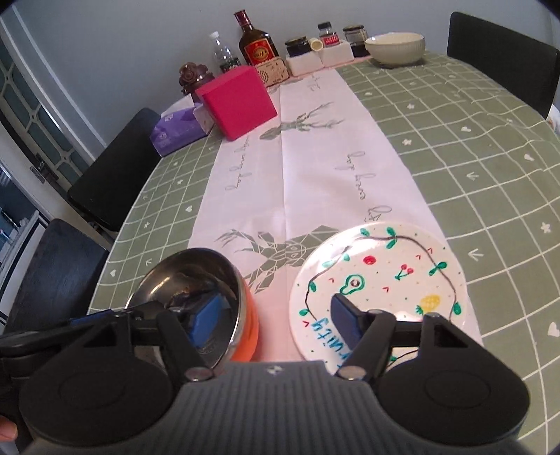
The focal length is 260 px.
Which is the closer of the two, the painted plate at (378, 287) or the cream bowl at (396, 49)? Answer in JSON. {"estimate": "painted plate"}
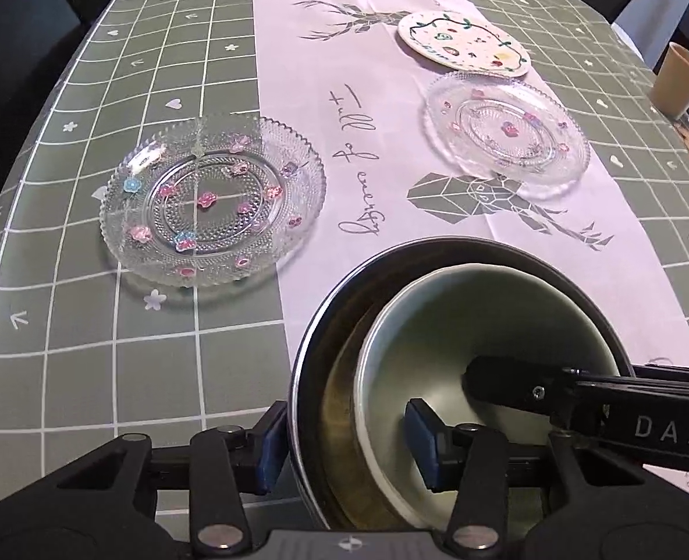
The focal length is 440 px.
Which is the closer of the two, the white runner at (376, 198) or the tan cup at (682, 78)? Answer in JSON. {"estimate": "white runner"}
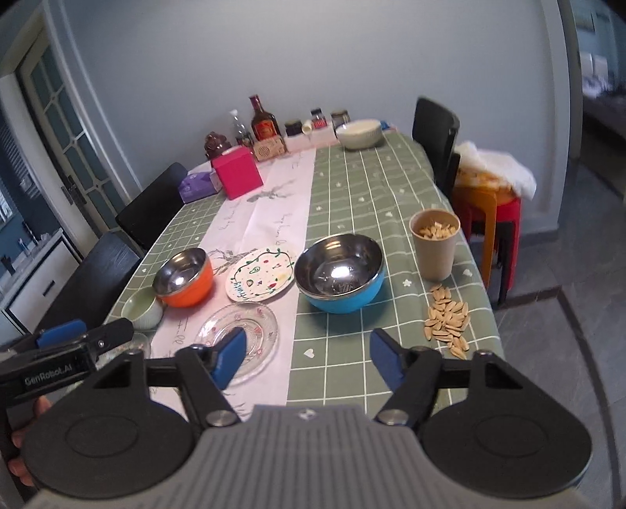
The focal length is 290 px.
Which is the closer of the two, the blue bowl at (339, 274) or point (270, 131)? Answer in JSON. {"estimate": "blue bowl at (339, 274)"}
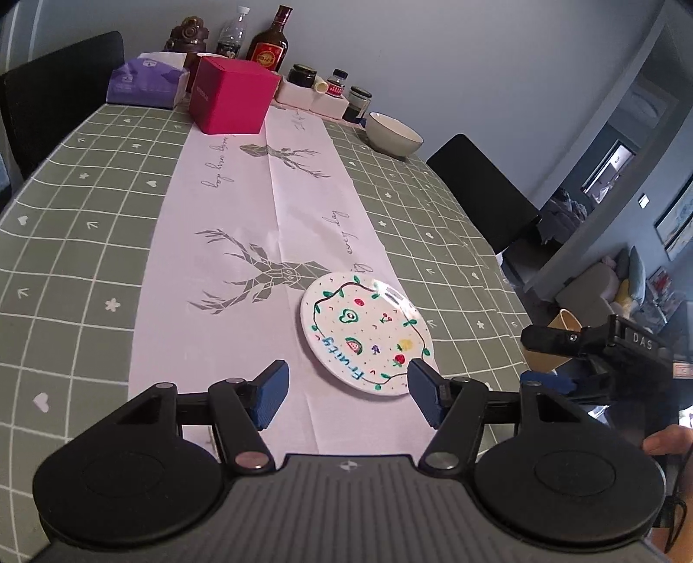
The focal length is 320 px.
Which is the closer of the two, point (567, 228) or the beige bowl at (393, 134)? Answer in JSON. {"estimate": "beige bowl at (393, 134)"}
